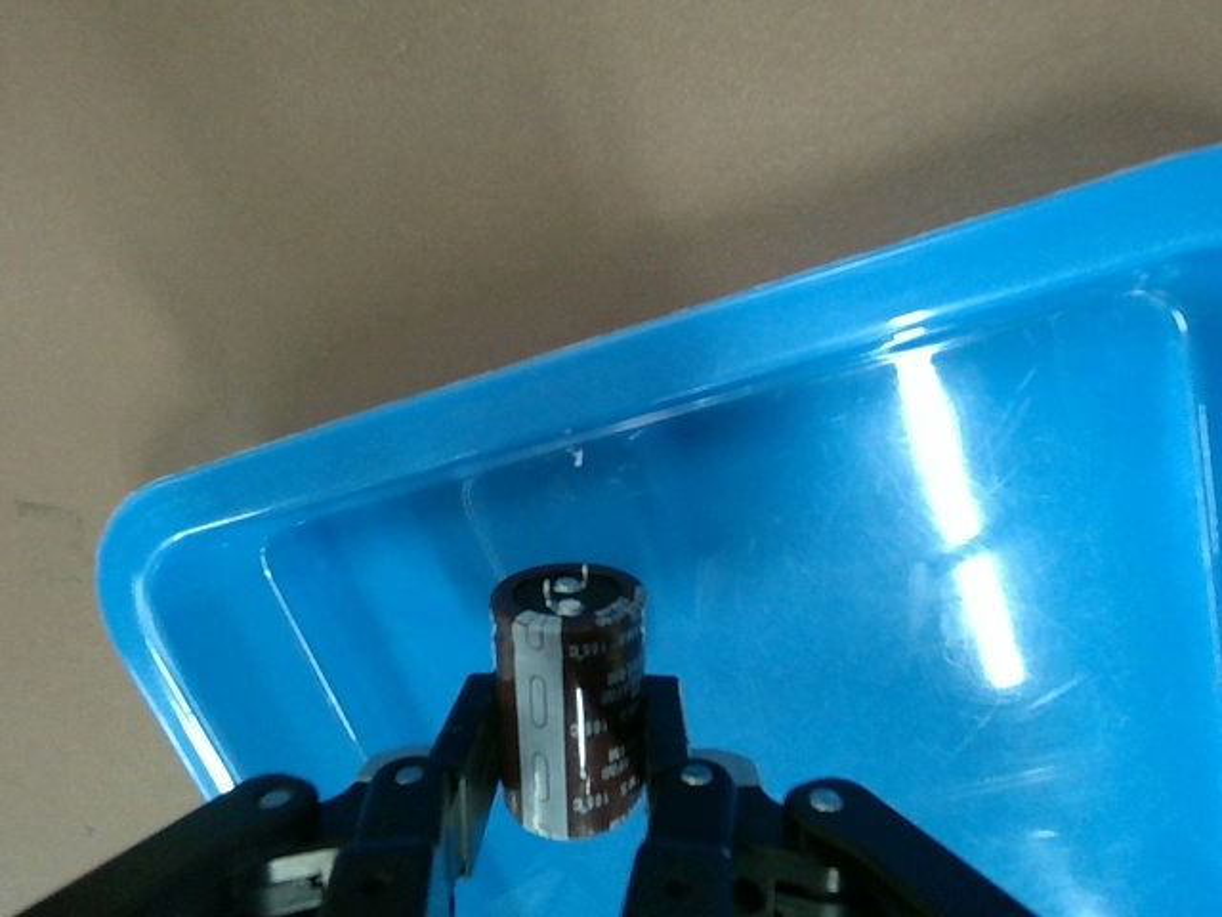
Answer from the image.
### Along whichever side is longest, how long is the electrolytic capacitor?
5.1 centimetres

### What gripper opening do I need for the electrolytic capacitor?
2.6 centimetres

